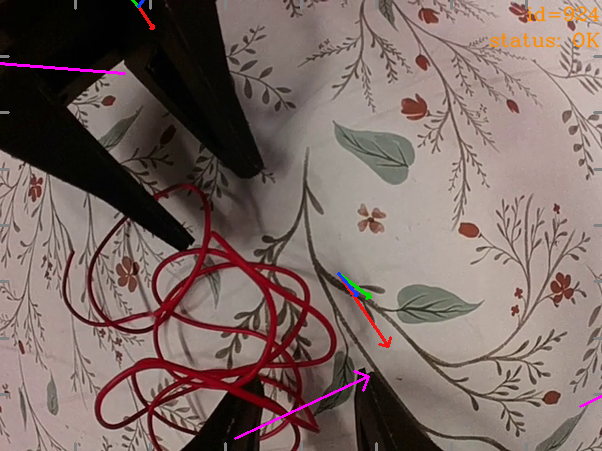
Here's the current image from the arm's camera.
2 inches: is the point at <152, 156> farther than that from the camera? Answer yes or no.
yes
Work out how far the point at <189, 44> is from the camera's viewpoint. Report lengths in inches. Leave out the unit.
3.0
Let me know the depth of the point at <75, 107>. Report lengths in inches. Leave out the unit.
5.5
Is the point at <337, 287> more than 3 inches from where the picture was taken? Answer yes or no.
yes
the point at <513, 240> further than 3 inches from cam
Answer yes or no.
yes
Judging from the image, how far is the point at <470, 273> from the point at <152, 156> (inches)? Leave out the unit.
5.4
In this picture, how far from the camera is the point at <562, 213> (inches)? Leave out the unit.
4.1
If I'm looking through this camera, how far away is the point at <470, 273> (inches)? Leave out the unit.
4.2
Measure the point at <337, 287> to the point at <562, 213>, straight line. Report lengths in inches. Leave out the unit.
4.0
